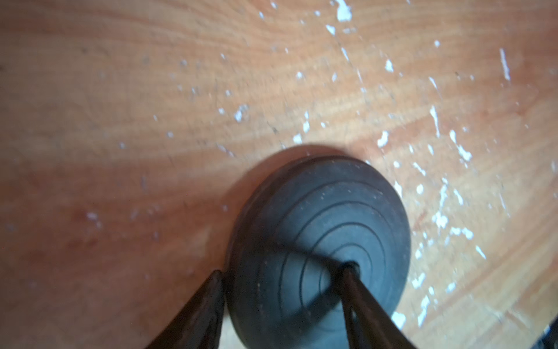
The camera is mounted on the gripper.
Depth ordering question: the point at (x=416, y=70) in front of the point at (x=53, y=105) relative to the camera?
Nope
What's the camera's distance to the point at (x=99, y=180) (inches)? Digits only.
3.1
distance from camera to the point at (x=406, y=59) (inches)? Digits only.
5.2
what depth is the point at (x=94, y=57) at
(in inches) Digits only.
3.0
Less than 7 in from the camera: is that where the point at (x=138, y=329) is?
Yep
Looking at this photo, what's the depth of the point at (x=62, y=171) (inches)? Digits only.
2.9
